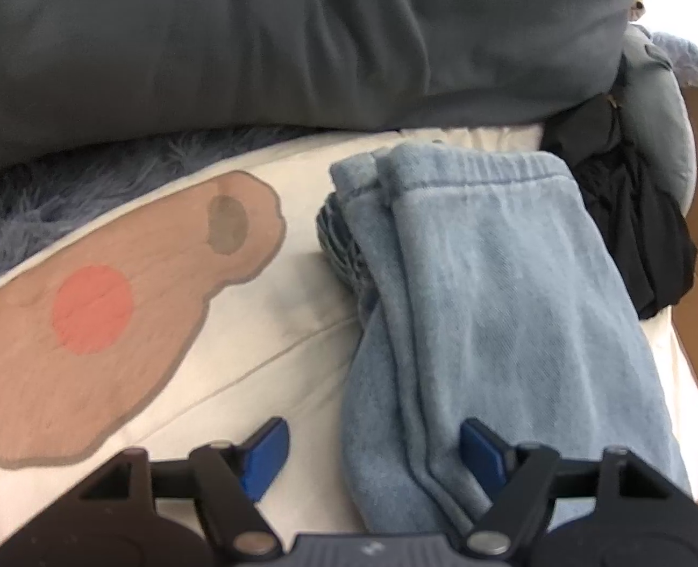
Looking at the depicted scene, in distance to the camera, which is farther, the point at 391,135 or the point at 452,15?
the point at 391,135

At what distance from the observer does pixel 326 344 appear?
6.95 inches

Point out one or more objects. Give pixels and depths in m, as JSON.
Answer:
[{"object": "fluffy blue blanket", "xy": [54, 205], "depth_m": 0.153}, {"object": "big dark grey pillow", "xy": [269, 33], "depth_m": 0.163}, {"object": "black garment", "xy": [635, 232], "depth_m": 0.313}, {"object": "cream printed bedsheet", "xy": [280, 329], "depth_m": 0.171}]

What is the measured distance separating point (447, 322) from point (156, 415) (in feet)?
0.358

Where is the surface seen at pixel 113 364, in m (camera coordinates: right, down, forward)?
(-0.089, 0.028, 0.129)

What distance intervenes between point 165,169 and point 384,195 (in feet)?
0.435

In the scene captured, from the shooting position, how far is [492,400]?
133 millimetres

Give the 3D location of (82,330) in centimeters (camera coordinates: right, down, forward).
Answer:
(-10.4, 1.5, 12.9)

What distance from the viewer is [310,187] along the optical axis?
0.738 feet

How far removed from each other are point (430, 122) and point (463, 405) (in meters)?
0.250

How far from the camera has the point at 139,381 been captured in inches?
5.18

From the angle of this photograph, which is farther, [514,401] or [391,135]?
[391,135]

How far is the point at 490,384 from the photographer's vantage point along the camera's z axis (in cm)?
13.4

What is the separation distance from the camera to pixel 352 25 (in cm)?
18.7

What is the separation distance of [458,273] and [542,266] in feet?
0.150

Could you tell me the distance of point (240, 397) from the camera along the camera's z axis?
14.7cm

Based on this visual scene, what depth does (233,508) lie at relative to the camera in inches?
2.62

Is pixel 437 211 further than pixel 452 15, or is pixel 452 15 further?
pixel 452 15
